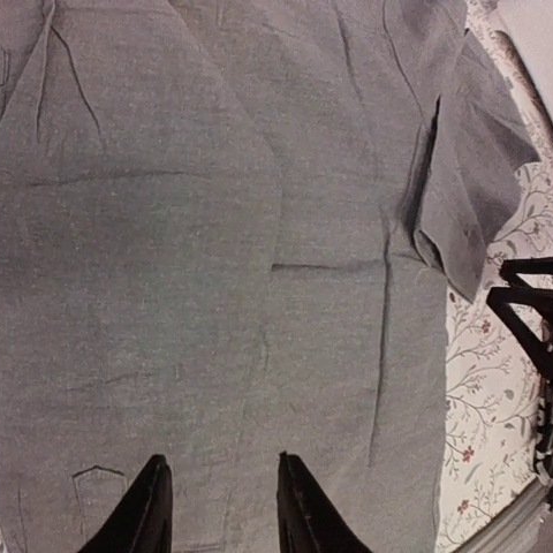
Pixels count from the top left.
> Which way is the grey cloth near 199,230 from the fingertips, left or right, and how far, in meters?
0.014 m left
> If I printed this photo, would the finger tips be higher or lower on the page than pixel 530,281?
lower
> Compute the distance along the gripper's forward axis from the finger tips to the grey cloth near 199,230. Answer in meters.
about 0.140 m
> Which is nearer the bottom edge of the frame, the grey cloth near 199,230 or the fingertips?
the fingertips
